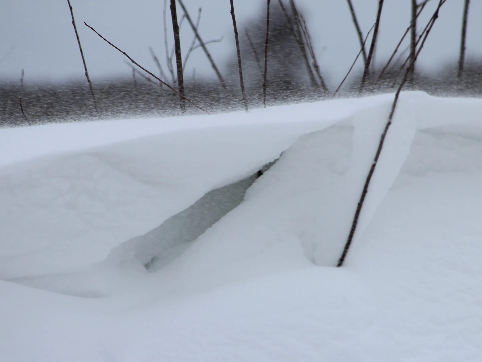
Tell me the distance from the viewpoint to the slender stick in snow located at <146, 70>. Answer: About 121.9 centimetres.
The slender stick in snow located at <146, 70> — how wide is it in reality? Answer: It's about 0.5 centimetres across.
